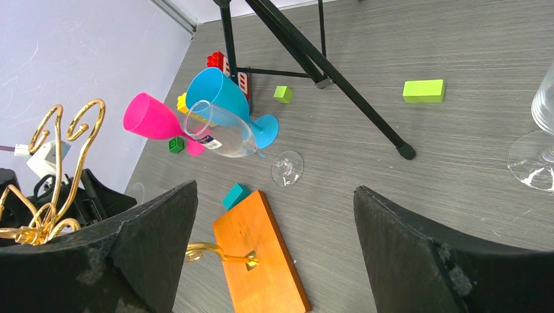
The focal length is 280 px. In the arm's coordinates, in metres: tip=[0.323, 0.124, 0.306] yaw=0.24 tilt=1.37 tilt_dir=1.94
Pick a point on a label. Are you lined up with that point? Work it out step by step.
Label: pixel (208, 141)
Spot straight below the gripper: (395, 251)
Error right in the image ≈ -0.159 m
Error up in the image ≈ 0.119 m
Image right, in the arm's axes = (cos(yaw), sin(yaw)) = (cos(0.24), sin(0.24)) = (0.971, 0.238)
Image up, in the arm's axes = (-sin(yaw), cos(yaw)) = (-0.238, 0.971)
Move = error right × image right + error up × image up = -0.159 × (0.971, 0.238) + 0.119 × (-0.238, 0.971) = (-0.183, 0.078) m
Target = tip + move = (0.323, 0.124) + (-0.183, 0.078) = (0.140, 0.202) m
Distance to move = √((-0.183)² + 0.078²) = 0.199 m
Lined up (within 0.02 m)? 0.199 ≥ 0.02, so no
